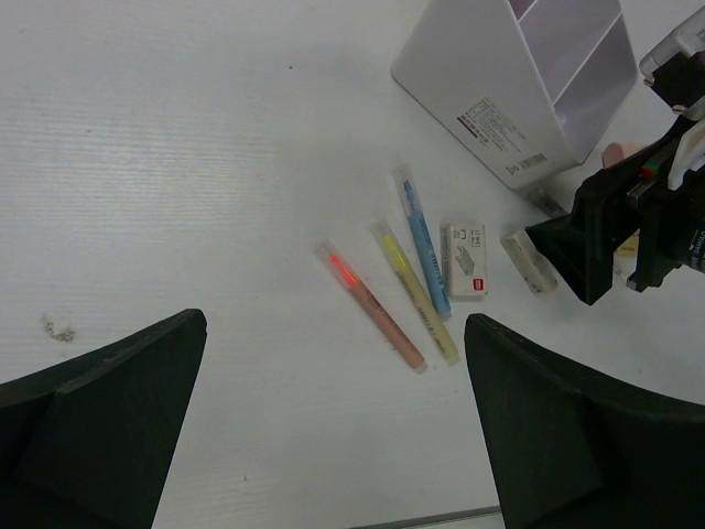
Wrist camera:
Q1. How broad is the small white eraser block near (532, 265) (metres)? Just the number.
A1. 0.021

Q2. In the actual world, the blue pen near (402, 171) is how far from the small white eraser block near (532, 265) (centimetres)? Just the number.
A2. 12.2

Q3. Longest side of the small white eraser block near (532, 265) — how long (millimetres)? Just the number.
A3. 53

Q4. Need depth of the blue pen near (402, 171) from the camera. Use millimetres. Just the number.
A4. 325

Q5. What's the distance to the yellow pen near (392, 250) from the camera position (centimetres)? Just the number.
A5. 31.3

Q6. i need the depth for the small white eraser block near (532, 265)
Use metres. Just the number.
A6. 0.327

